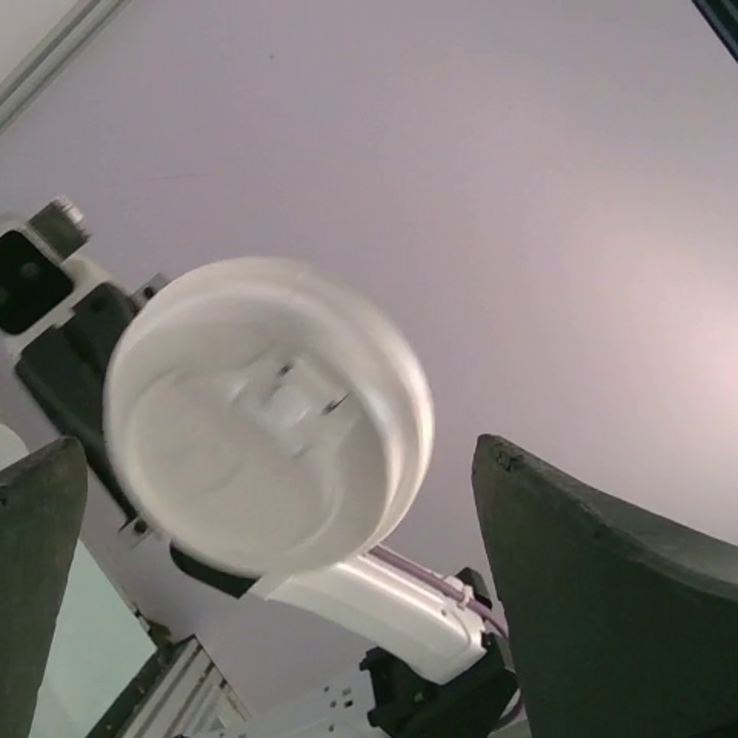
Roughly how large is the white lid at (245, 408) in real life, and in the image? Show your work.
True span: about 8.6 cm
Endpoints: (118, 342), (413, 496)
Apparent span = sqrt((413 - 118)^2 + (496 - 342)^2) = 333 px
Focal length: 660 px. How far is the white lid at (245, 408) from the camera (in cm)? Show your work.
Distance from the camera = focal length * true span / apparent span = 660 * 8.6 / 333 = 17.0 cm
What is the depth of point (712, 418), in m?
0.730
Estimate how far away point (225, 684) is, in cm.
92.8
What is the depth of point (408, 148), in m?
0.766
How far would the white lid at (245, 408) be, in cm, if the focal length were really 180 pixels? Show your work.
Distance from the camera = focal length * true span / apparent span = 180 * 8.6 / 333 = 4.6 cm
